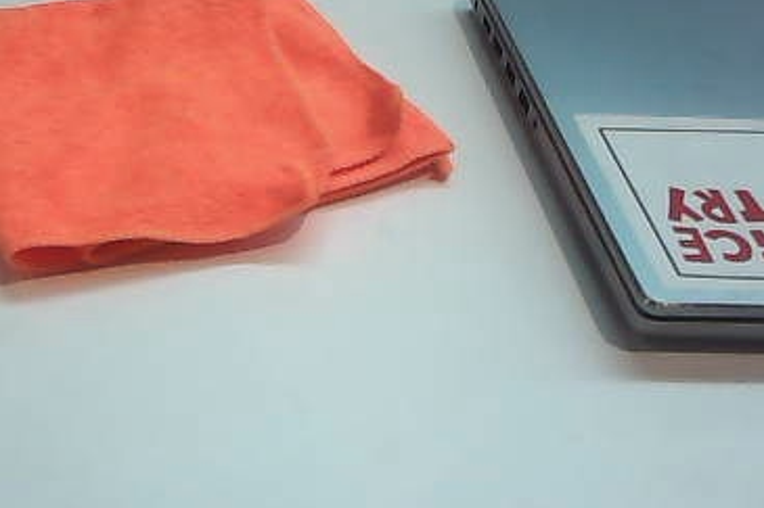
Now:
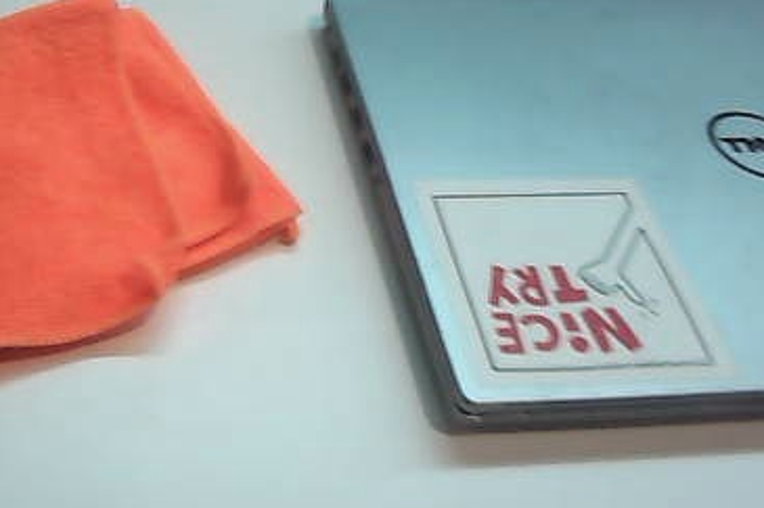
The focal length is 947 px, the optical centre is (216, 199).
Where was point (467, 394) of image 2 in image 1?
[651, 295]
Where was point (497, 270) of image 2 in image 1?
[676, 191]
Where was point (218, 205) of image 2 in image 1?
[367, 138]
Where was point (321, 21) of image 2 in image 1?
[468, 3]
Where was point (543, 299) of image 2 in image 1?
[730, 218]
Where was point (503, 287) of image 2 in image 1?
[684, 206]
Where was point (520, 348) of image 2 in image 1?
[707, 257]
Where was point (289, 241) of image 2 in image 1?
[441, 177]
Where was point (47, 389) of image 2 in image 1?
[191, 286]
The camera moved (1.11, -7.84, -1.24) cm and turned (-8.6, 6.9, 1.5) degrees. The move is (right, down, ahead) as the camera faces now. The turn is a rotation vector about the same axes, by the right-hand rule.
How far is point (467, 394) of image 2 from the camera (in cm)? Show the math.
In image 1: (651, 295)
Lens distortion: small
Corrected for the turn = (651, 295) rotated by (8.6, -6.9, -1.5) degrees = (519, 142)
Disparity in y = 142 - 394 = -252 px
Pixels from centre = 142 - 199 = -57 px
Depth = (focal length × move down - pixels from centre × move ahead) / disparity = (947 × (-7.84) - (-57) × (-1.24)) / (-252) = (-7424.48 - 70.68) / (-252) = -7495.16 / (-252) = 29.7 cm
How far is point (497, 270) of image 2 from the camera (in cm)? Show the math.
In image 1: (676, 191)
Lens distortion: small
Corrected for the turn = (676, 191) rotated by (8.6, -6.9, -1.5) degrees = (545, 41)
Disparity in y = 41 - 270 = -229 px
Pixels from centre = 41 - 199 = -158 px
Depth = (focal length × move down - pixels from centre × move ahead) / disparity = (947 × (-7.84) - (-158) × (-1.24)) / (-229) = (-7424.48 - 195.92) / (-229) = -7620.4 / (-229) = 33.3 cm
